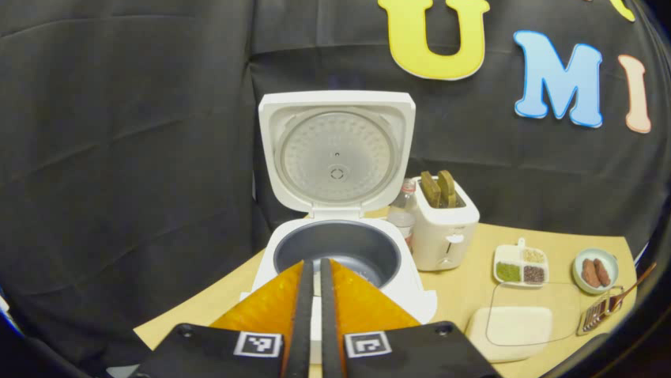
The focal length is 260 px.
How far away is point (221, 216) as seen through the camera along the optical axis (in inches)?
37.01

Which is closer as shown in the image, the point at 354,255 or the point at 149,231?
the point at 354,255

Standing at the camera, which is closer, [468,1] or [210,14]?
[468,1]

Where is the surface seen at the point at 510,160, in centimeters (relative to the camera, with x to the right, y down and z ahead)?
(58.0, -8.1, 68.4)

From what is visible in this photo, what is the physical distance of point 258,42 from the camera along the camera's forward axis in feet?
2.78

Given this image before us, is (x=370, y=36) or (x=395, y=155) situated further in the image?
(x=370, y=36)

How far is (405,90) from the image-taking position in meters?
0.73

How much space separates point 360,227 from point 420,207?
16.2cm

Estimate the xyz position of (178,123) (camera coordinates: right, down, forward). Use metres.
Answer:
(-0.520, -0.230, 0.689)

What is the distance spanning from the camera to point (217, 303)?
1.463 feet

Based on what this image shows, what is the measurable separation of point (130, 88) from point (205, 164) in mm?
417

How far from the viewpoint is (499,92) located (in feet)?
2.00

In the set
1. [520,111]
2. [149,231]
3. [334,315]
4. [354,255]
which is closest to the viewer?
[334,315]

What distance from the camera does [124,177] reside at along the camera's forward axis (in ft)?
1.85

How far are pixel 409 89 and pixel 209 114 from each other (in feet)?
2.31

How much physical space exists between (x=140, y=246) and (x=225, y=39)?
0.92 metres

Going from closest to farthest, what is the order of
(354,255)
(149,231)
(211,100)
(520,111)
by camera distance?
(354,255)
(520,111)
(149,231)
(211,100)

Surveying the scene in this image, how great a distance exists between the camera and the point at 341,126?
424 mm

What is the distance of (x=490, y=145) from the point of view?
0.69 meters

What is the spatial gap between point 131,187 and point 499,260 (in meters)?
1.08

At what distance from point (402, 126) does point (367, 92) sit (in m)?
0.09

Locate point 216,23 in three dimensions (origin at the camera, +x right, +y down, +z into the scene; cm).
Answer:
(-44.0, -68.5, 66.1)

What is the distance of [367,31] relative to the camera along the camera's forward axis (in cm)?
68.5
